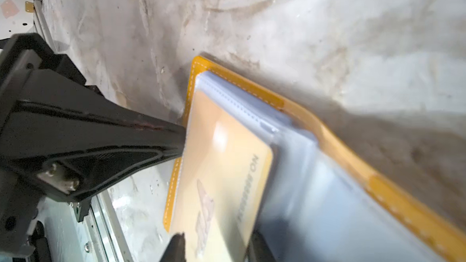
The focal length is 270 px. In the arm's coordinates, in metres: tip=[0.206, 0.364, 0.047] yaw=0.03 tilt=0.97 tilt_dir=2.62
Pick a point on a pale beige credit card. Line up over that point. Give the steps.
Pale beige credit card: at (226, 156)
Where the gripper would land: (227, 240)
Offset right in the image ≈ -0.002 m
Offset up in the image ≈ 0.028 m
Image right, in the arm's axes = (cos(yaw), sin(yaw)) = (cos(0.03), sin(0.03)) = (1.000, 0.030)
Image up, in the arm's axes = (-sin(yaw), cos(yaw)) = (-0.030, 1.000)
Move = offset right · image right + offset up · image up = -0.002 · (1.000, 0.030) + 0.028 · (-0.030, 1.000) = (-0.003, 0.028) m
Goal = tip + move = (0.206, 0.364) + (-0.003, 0.028) = (0.203, 0.392) m
Distance to move = √((-0.003)² + 0.028²) = 0.028 m
Lined up to begin with (within 0.02 m)? 0.028 ≥ 0.02, so no
